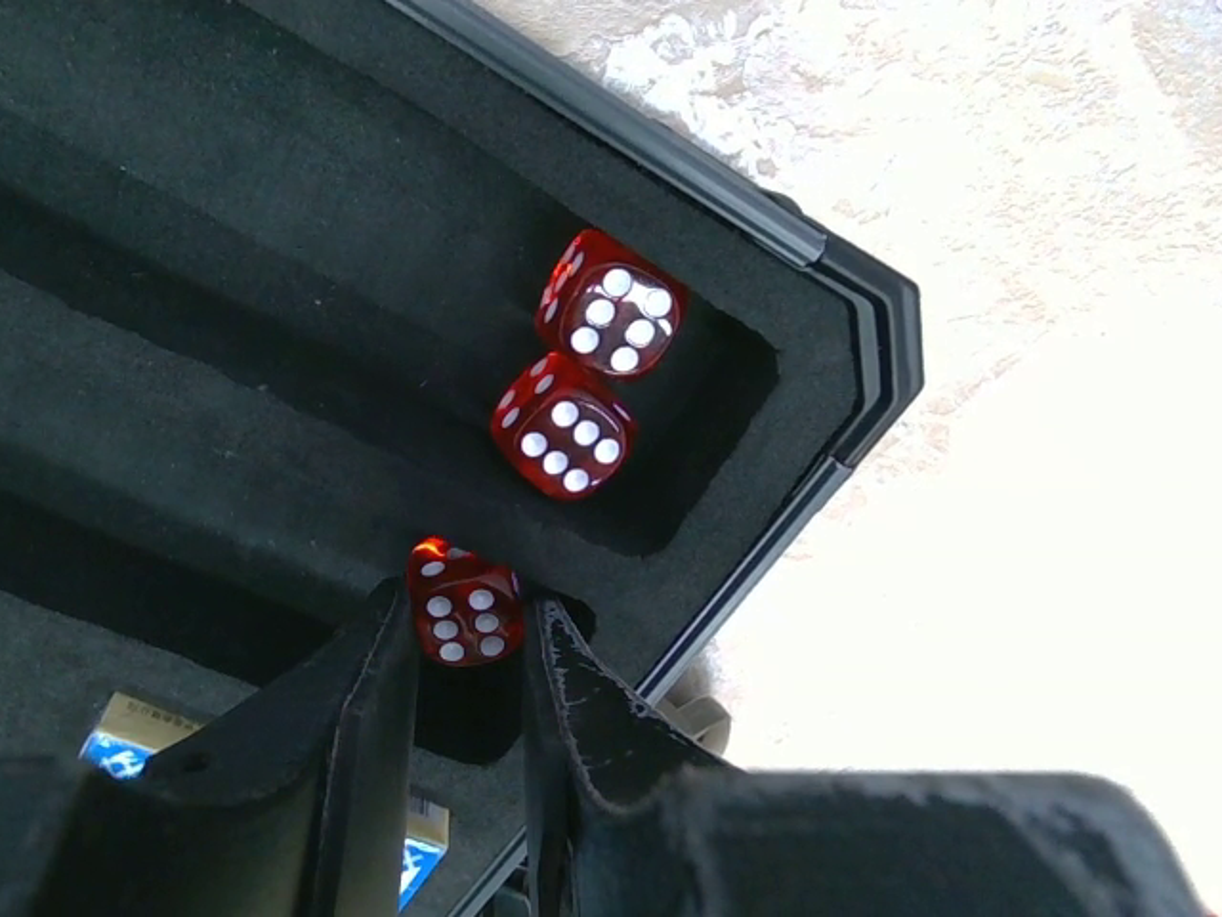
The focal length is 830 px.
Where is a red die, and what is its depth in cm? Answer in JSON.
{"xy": [613, 304], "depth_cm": 11.8}
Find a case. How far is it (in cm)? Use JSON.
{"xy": [130, 247], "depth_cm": 12.7}
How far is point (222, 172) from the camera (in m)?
0.123
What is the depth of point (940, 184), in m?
0.158
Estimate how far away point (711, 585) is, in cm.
13.5
